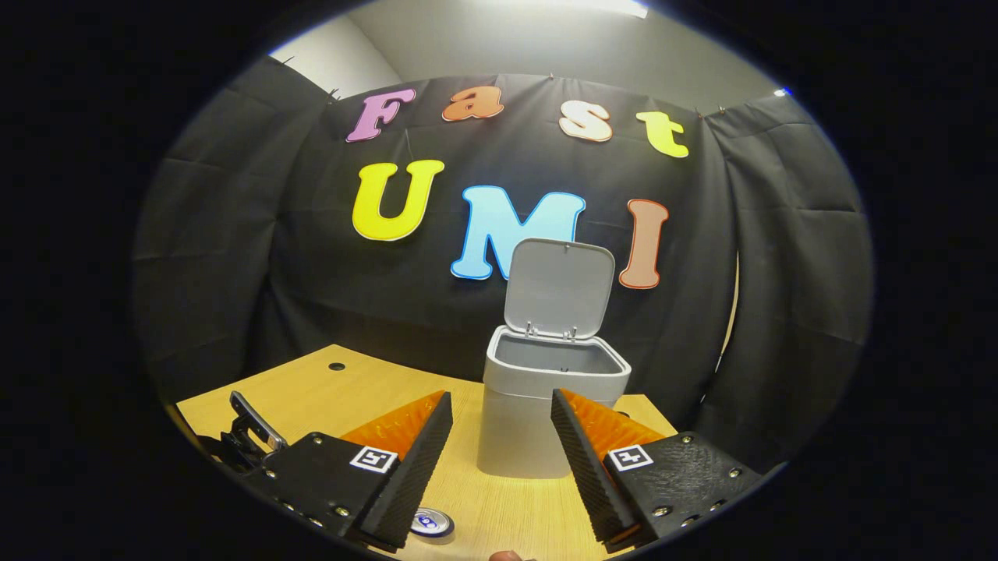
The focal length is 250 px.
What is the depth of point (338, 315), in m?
0.707
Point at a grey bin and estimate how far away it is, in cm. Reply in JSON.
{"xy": [546, 355], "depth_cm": 46.9}
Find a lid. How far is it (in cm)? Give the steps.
Location: (559, 285)
Opposite edges: (508, 281), (608, 295)
Size in pixels = sqrt((608 - 508)**2 + (295 - 281)**2) = 101 px
True size ~ 18.9 cm
Distance = focal length * true size / size in pixels = 250 * 18.9 / 101 = 46.8 cm
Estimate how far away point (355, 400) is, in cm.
45.5
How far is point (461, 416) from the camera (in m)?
0.500
